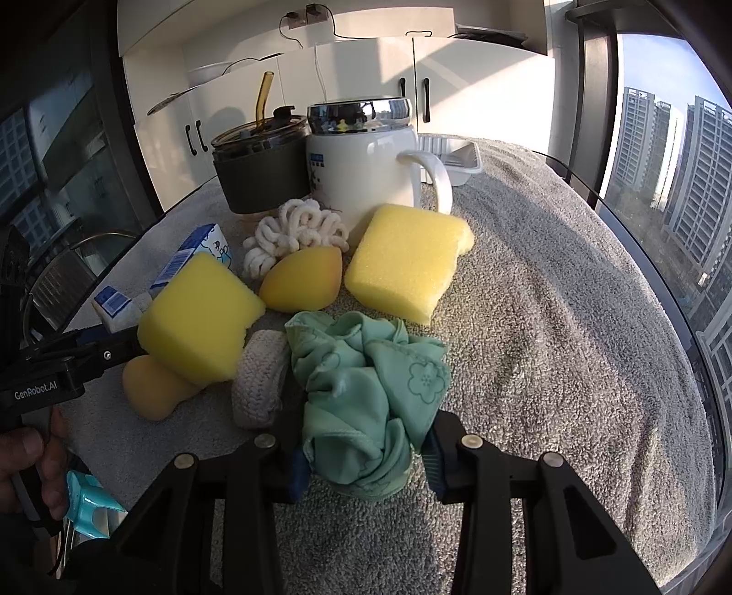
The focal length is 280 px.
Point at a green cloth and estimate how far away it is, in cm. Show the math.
Pixel: (377, 383)
Opposite edges: (304, 411), (447, 389)
Apparent size = √((447 - 304)² + (411 - 389)²) = 145 px
Actual size ≈ 4.8 cm
Depth = focal length × actual size / apparent size = 280 × 4.8 / 145 = 9.3 cm
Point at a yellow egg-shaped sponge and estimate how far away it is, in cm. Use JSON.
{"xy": [306, 279], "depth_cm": 15.6}
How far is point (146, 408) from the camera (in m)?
0.113
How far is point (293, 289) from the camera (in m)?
0.158
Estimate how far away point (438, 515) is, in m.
0.094
